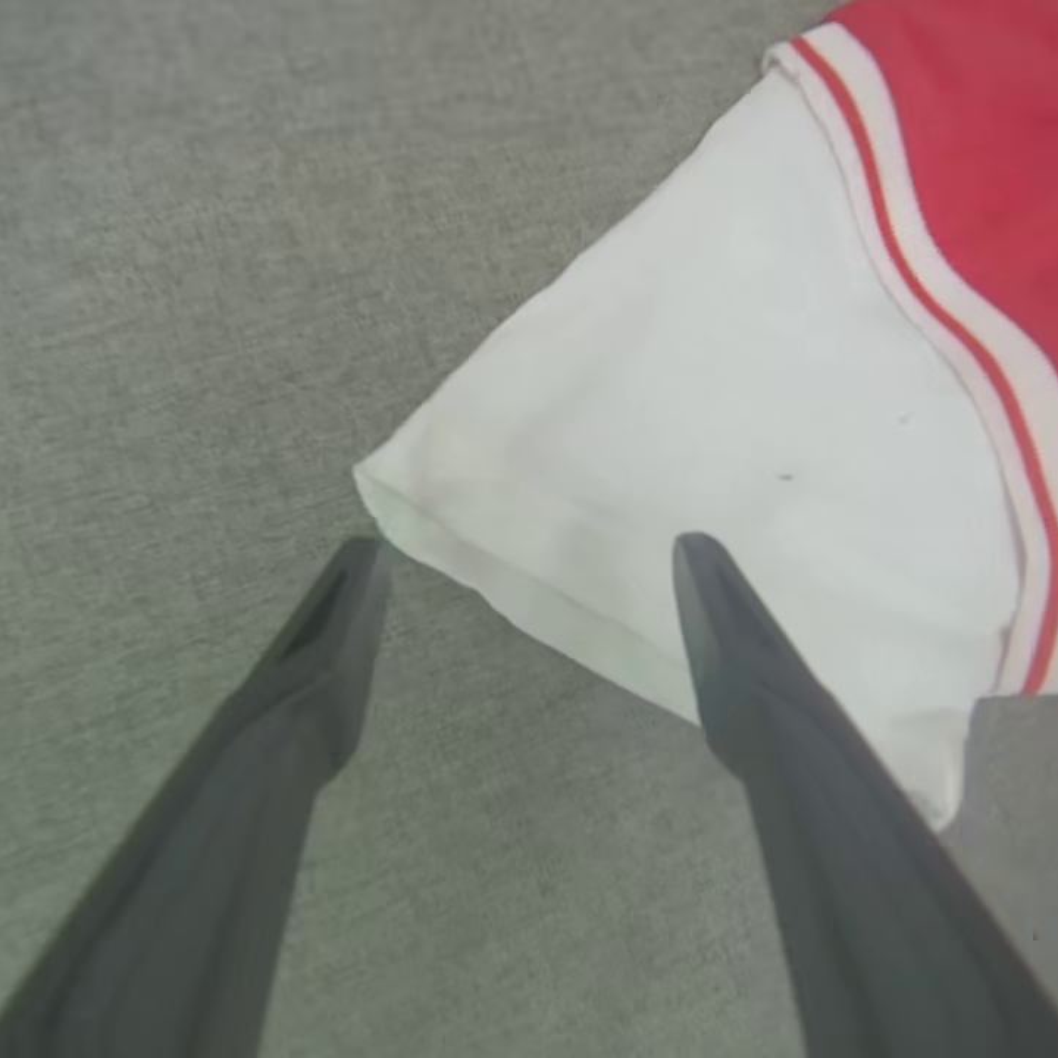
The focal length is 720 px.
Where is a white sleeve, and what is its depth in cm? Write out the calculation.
Position in the image: (710, 391)
Opposite edges: (558, 277), (969, 714)
Size in pixels = sqrt((969 - 558)^2 + (714 - 277)^2) = 600 px
Actual size ≈ 12.8 cm
Depth = focal length * actual size / size in pixels = 720 * 12.8 / 600 = 15.4 cm
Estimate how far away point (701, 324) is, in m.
0.146
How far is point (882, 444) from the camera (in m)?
0.151
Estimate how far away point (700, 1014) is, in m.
0.152
